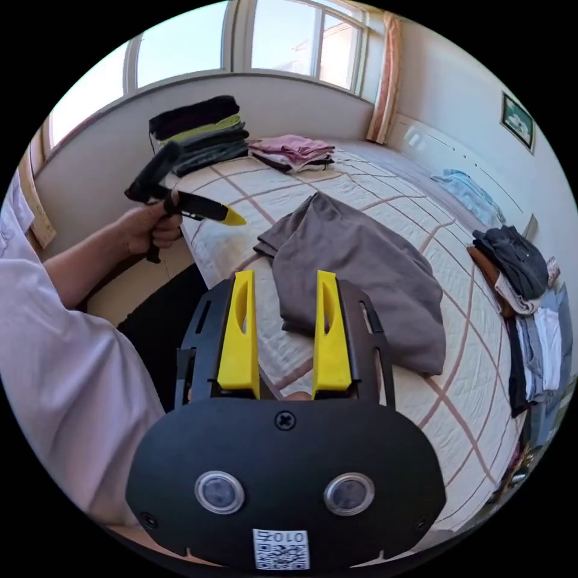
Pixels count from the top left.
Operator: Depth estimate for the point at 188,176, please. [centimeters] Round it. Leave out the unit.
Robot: 49
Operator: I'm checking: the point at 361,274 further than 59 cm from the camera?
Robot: no
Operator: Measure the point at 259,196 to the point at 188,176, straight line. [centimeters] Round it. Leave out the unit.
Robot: 40
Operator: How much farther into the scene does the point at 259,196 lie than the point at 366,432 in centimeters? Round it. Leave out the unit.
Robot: 34
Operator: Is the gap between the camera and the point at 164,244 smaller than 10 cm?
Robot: no
